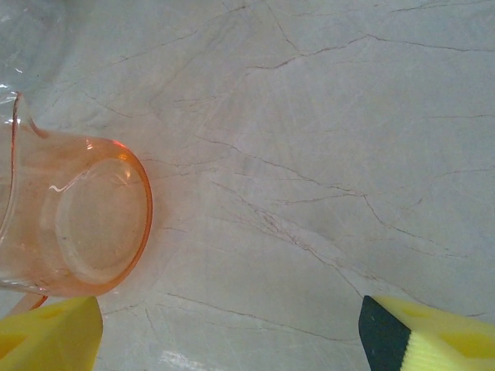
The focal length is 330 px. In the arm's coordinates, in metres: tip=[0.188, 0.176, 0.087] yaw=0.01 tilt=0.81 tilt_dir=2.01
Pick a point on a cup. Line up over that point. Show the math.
Cup: pixel (83, 230)
Going straight down, the gripper lands at: (293, 296)
Gap right in the picture ≈ -0.147 m
Gap up in the picture ≈ 0.042 m
Picture right, in the arm's axes = (cos(yaw), sin(yaw)) = (cos(0.01), sin(0.01)) = (1.000, 0.010)
Picture up, in the arm's axes = (-sin(yaw), cos(yaw)) = (-0.010, 1.000)
Move = gap right × picture right + gap up × picture up = -0.147 × (1.000, 0.010) + 0.042 × (-0.010, 1.000) = (-0.147, 0.041) m
New position = tip + move = (0.188, 0.176) + (-0.147, 0.041) = (0.041, 0.217) m
Length of the move = √((-0.147)² + 0.041²) = 0.153 m
Lined up already (within 0.02 m)? 0.153 ≥ 0.02, so no
